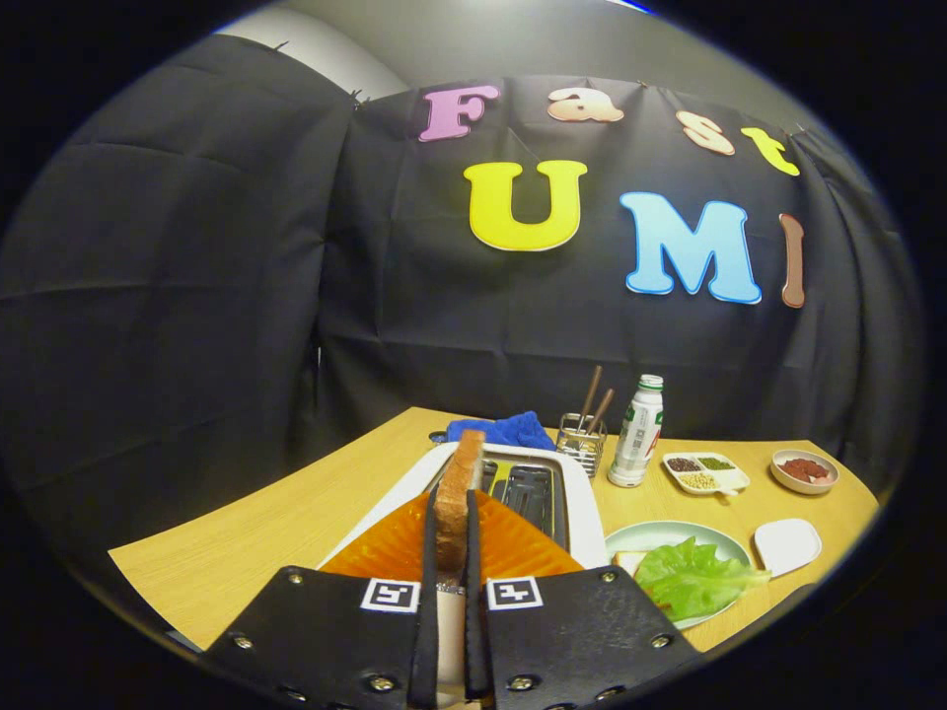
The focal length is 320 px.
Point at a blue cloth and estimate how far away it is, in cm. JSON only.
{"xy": [518, 430], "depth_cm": 51.2}
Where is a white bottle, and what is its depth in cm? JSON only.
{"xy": [645, 412], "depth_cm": 40.2}
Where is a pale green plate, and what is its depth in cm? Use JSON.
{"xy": [640, 535], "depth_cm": 28.1}
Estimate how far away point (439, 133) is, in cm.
69.0
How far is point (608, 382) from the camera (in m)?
0.646
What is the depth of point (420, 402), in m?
0.804
